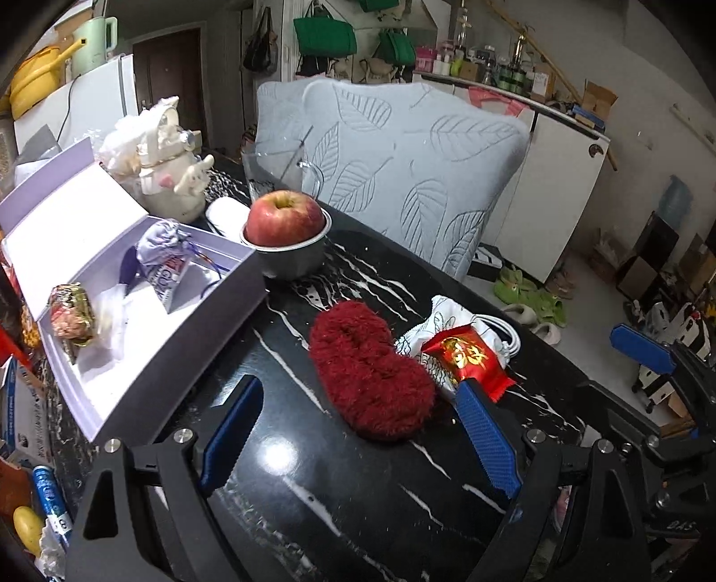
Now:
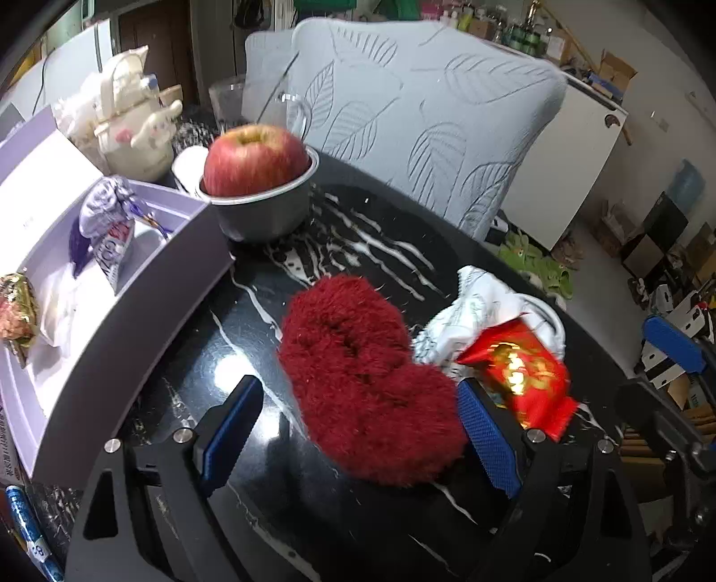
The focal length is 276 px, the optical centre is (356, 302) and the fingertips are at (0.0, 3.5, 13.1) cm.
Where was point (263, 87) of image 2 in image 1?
[285, 154]
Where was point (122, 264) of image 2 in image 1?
[176, 289]
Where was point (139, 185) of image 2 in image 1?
[189, 228]
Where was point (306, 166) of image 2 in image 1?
[323, 225]
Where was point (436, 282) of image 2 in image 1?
[417, 309]
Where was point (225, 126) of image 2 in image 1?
[255, 184]
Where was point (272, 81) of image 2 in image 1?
[291, 150]
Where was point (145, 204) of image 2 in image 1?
[193, 244]
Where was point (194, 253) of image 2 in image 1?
[243, 285]
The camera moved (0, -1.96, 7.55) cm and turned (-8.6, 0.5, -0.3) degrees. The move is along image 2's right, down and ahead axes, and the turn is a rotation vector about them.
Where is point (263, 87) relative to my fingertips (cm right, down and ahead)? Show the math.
Match in image 1: (285, 154)
Lens distortion: too large to triangulate
Depth ≈ 18.9 cm
Right of the camera ≈ -8.8 cm
Down from the camera ≈ -20.4 cm
Offset = (right, down, depth) - fingertips = (-8.8, -20.4, 18.9) - (0.0, 3.5, 13.1) = (-8.8, -23.9, 5.8) cm
Between the fingers? no
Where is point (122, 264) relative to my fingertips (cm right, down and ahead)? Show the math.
Match in image 1: (176, 289)
Lens distortion: too large to triangulate
Depth ≈ 16.2 cm
Right of the camera ≈ -19.0 cm
Down from the camera ≈ -3.1 cm
Offset = (right, down, depth) - fingertips = (-19.0, -3.1, 16.2) - (0.0, 3.5, 13.1) = (-19.0, -6.6, 3.1) cm
Between the fingers? no
